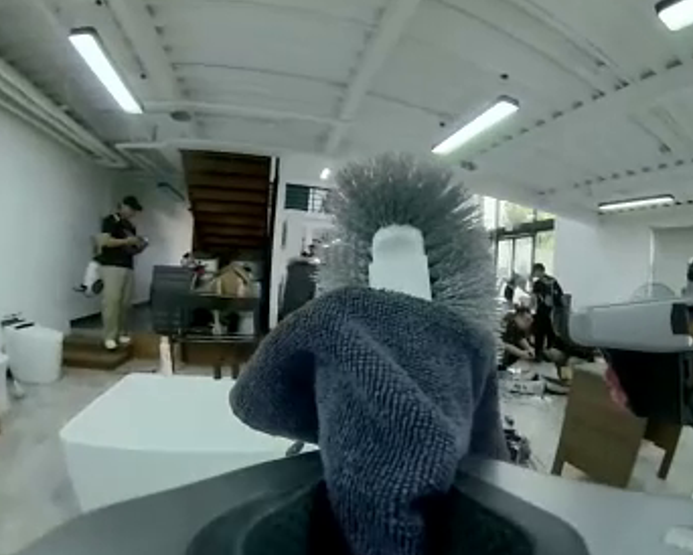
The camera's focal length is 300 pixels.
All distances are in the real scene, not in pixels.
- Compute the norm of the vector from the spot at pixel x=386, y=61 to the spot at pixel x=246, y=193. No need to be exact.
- around 2.8 m
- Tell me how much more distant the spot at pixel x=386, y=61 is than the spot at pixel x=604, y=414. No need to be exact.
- around 1.1 m
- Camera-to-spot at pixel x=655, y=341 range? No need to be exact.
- around 0.1 m
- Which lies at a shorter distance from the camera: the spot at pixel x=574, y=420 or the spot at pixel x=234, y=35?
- the spot at pixel x=574, y=420
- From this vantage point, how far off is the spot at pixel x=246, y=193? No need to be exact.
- around 4.3 m
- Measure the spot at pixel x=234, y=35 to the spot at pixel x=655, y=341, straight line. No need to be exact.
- around 2.8 m
